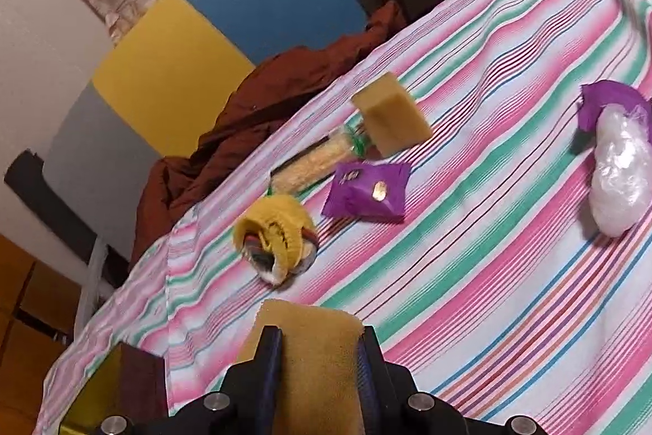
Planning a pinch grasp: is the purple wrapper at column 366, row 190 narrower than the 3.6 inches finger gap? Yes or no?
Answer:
Yes
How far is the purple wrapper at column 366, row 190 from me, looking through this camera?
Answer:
9.9 inches
